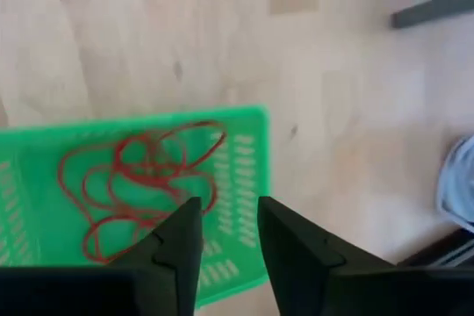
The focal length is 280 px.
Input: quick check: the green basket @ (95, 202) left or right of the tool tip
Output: Confirmed: left.
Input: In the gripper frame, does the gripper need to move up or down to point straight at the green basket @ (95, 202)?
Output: The gripper should go down.
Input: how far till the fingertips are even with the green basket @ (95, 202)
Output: About 7.1 cm along the axis.
